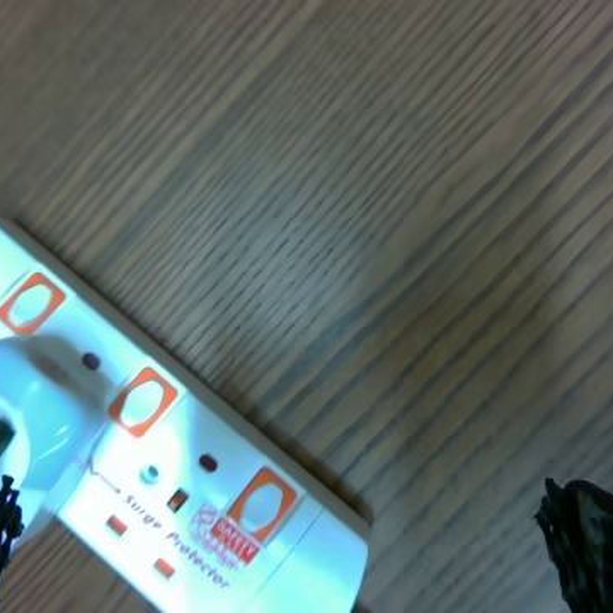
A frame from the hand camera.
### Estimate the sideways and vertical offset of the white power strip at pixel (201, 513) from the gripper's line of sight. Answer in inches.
Left by 1.2in / down by 2.9in

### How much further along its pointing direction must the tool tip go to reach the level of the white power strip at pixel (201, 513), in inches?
About 2.8in

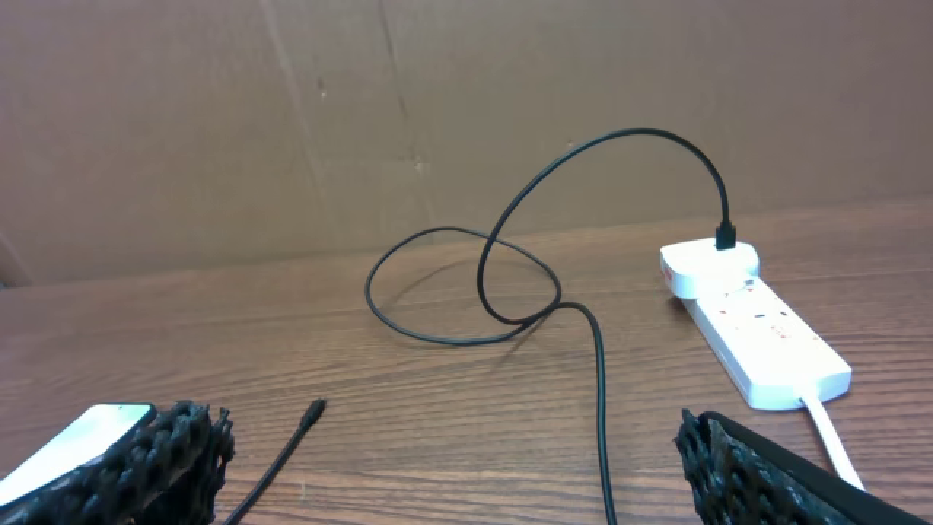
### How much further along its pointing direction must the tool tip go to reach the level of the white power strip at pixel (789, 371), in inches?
About 6.9in

